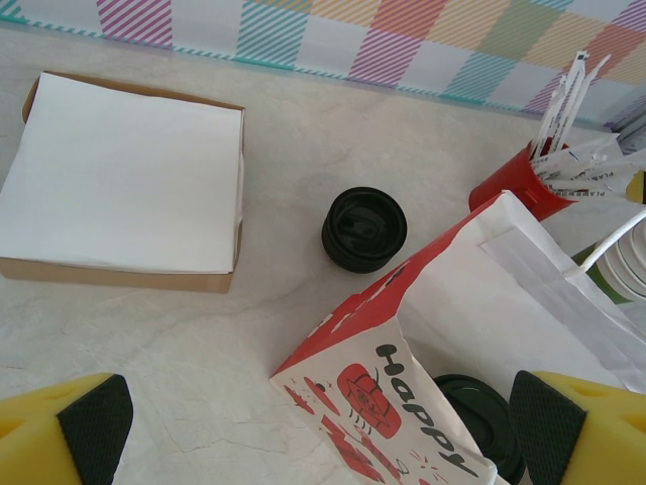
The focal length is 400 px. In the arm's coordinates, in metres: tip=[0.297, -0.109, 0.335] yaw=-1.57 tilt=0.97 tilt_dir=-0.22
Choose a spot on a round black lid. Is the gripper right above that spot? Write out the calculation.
Round black lid: at (482, 409)
Going straight down, the gripper lands at: (212, 436)
Gap right in the image: about 0.187 m
Gap up in the image: about 0.015 m
Image right, in the arm's axes = (cos(yaw), sin(yaw)) = (cos(-1.57), sin(-1.57)) = (0.001, -1.000)
Image up, in the arm's axes = (-sin(yaw), cos(yaw)) = (1.000, 0.001)
Move = gap right * image right + gap up * image up = 0.187 * (0.001, -1.000) + 0.015 * (1.000, 0.001) = (0.015, -0.187) m
Goal = tip + move = (0.297, -0.109) + (0.015, -0.187) = (0.312, -0.296) m
Length of the move = sqrt(0.015^2 + (-0.187)^2) = 0.188 m
Lined up (within 0.02 m)? 0.188 >= 0.02, so no
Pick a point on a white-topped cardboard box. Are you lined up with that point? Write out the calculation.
White-topped cardboard box: at (122, 192)
Going straight down, the gripper lands at: (212, 436)
Gap right in the image: about -0.111 m
Gap up in the image: about 0.205 m
Image right, in the arm's axes = (cos(yaw), sin(yaw)) = (cos(-1.57), sin(-1.57)) = (0.001, -1.000)
Image up, in the arm's axes = (-sin(yaw), cos(yaw)) = (1.000, 0.001)
Move = gap right * image right + gap up * image up = -0.111 * (0.001, -1.000) + 0.205 * (1.000, 0.001) = (0.205, 0.111) m
Goal = tip + move = (0.297, -0.109) + (0.205, 0.111) = (0.502, 0.002) m
Length of the move = sqrt(0.205^2 + 0.111^2) = 0.233 m
Lined up (within 0.02 m)? 0.233 >= 0.02, so no
